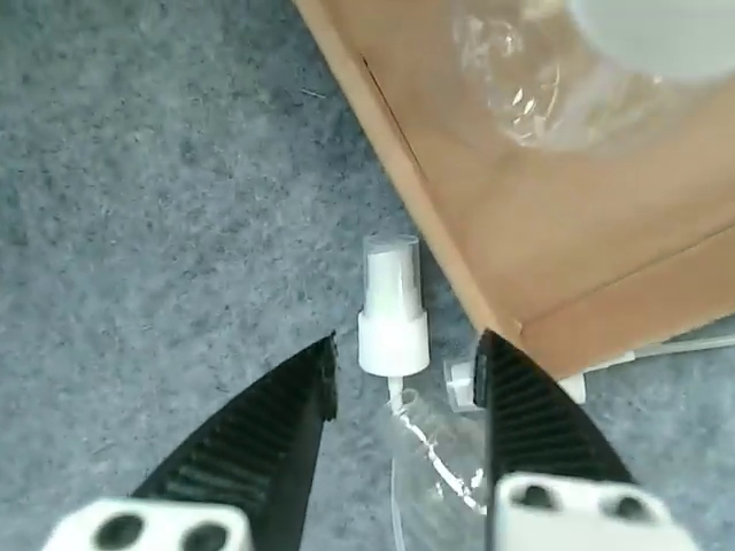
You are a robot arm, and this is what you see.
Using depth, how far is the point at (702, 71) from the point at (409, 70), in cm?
8.3 cm.
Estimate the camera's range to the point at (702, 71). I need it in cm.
14.7 cm.
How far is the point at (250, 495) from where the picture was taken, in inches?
3.2 in.
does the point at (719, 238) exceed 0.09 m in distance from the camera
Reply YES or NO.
YES.
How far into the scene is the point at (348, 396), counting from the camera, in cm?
18.4 cm.
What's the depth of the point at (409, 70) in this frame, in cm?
15.2 cm.
